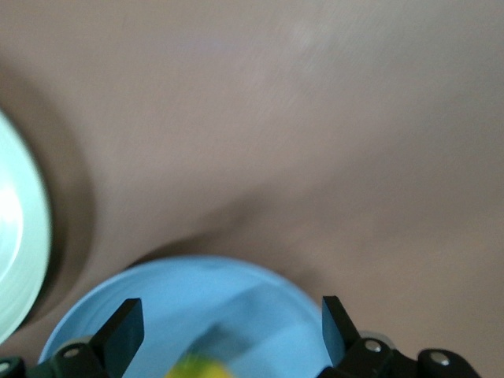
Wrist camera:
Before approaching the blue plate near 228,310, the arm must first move 0.2 inches to the left and 1.1 inches down.
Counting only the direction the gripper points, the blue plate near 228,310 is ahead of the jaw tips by 1.7 inches.
